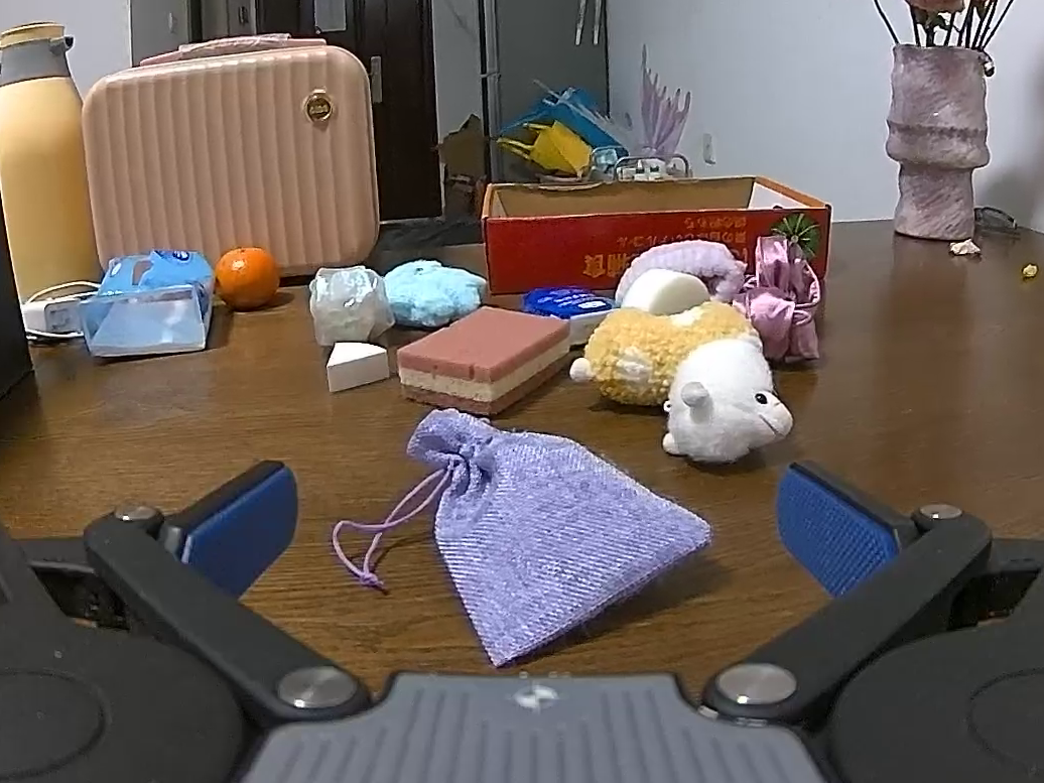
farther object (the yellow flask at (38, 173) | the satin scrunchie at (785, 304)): The yellow flask.
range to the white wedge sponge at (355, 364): 48.3 cm.
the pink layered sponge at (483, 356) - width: 11.3 cm.
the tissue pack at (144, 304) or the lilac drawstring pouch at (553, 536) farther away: The tissue pack.
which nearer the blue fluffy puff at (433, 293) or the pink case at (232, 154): The blue fluffy puff.
